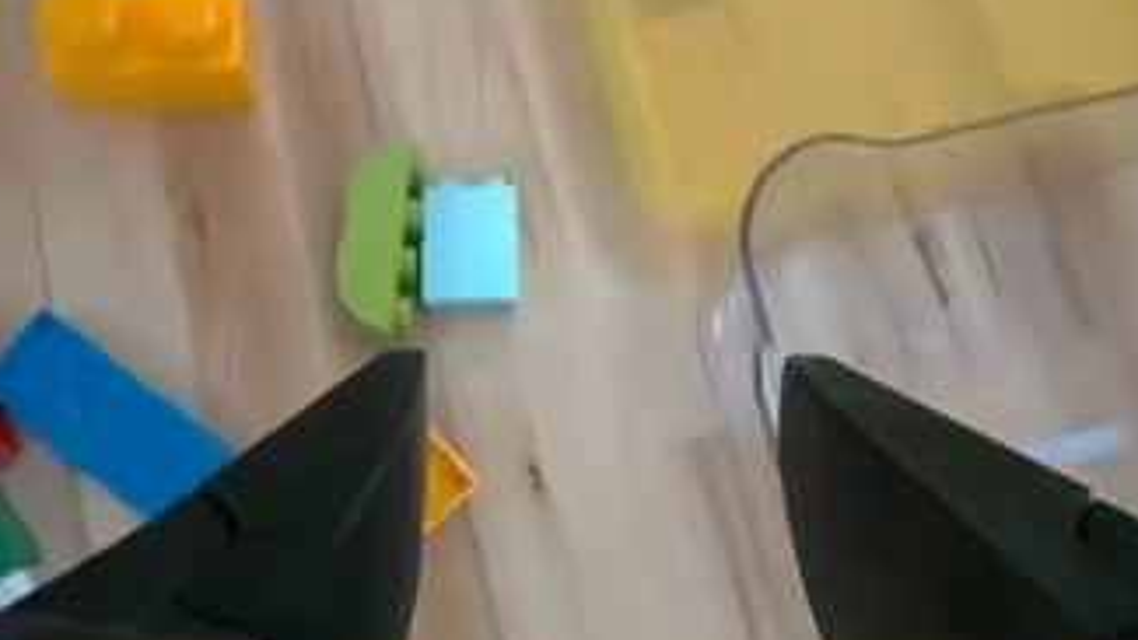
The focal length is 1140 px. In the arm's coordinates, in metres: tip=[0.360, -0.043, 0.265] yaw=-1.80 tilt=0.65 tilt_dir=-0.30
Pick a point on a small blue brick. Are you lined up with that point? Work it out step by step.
Small blue brick: at (68, 393)
Where the gripper would land if lowered vertically: (494, 502)
Error right in the picture ~ -0.137 m
Error up in the picture ~ 0.033 m
Picture right, in the arm's axes = (cos(yaw), sin(yaw)) = (cos(-1.80), sin(-1.80)) = (-0.227, -0.974)
Picture up, in the arm's axes = (-sin(yaw), cos(yaw)) = (0.974, -0.227)
Move = error right * picture right + error up * picture up = -0.137 * (-0.227, -0.974) + 0.033 * (0.974, -0.227) = (0.063, 0.126) m
Goal = tip + move = (0.360, -0.043) + (0.063, 0.126) = (0.423, 0.083) m
Length of the move = sqrt(0.063**2 + 0.126**2) = 0.141 m
Lined up (within 0.02 m)? 0.141 >= 0.02, so no
